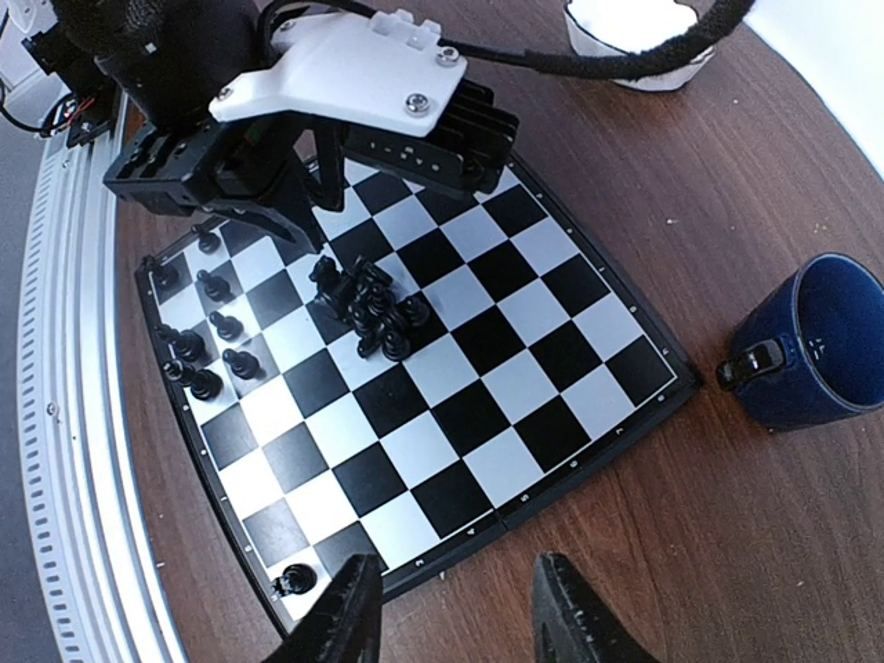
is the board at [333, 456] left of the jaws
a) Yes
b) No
a
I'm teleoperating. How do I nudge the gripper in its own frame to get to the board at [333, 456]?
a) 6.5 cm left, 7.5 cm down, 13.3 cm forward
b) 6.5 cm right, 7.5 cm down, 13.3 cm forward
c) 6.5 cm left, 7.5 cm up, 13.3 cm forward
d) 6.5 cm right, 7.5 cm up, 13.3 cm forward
a
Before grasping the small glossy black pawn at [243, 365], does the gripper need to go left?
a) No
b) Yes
b
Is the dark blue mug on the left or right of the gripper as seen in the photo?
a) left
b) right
b
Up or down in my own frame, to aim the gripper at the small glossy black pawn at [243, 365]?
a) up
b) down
b
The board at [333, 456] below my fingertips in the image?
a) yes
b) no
b
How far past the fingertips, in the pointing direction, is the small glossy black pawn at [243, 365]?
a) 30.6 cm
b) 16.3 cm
b
